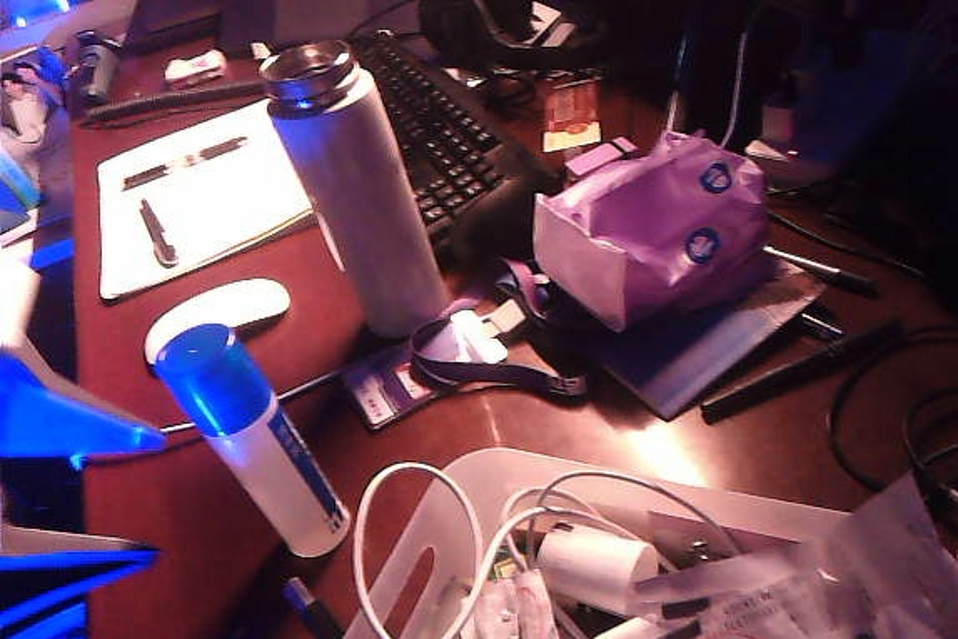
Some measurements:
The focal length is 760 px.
0.8 inches: is the glue at <251, 426> wider than that? Answer in JSON. -> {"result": true}
Which sits closer to the camera, the pale flask at <359, 191> or the glue at <251, 426>, in this frame? Answer in JSON. -> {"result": "glue"}
Give me the range from the camera to the keyboard at <443, 132>. I need it in inches. Answer in JSON. -> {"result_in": 27.9}
The translucent box at <483, 472> from the glue at <251, 426>, distance (inches)? Answer in JSON. -> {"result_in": 4.5}
